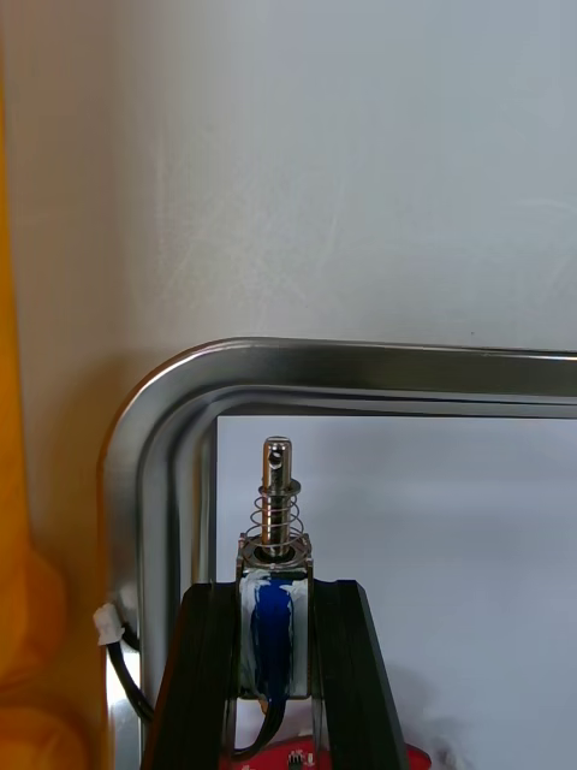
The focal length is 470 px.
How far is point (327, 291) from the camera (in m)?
0.145
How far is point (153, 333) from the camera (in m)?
0.143
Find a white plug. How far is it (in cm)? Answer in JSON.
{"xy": [113, 633], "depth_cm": 13.5}
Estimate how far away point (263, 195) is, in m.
0.139
